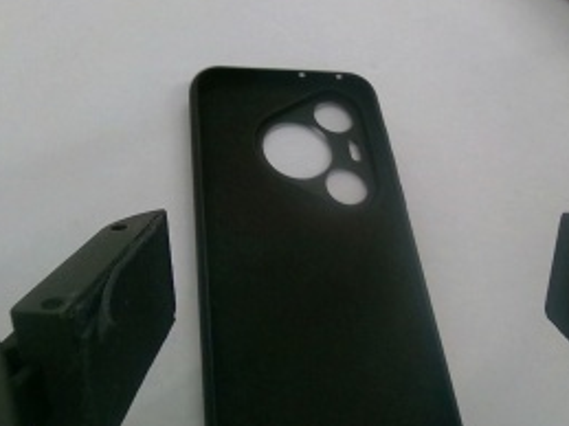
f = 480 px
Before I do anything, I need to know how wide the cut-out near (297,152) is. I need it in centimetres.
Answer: 2.7 centimetres
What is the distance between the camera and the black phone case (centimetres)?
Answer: 14.8 centimetres
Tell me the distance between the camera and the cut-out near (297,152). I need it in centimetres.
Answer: 19.8 centimetres
